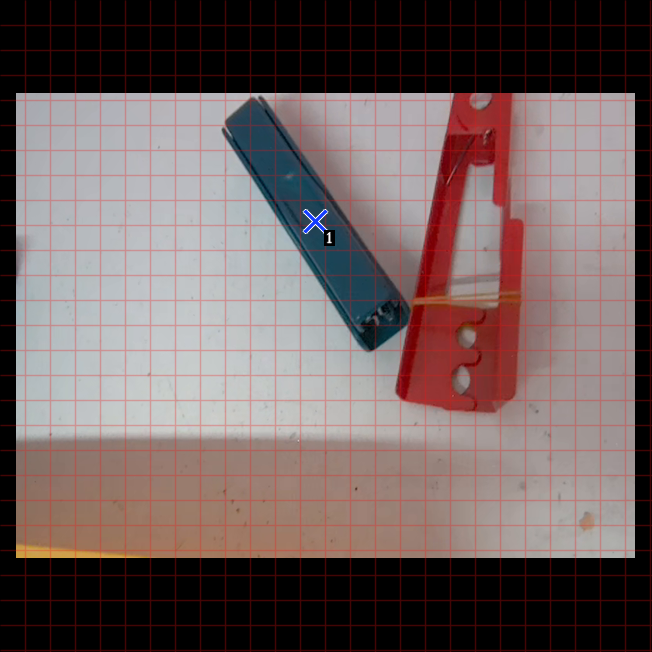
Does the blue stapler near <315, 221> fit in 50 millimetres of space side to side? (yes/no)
Yes
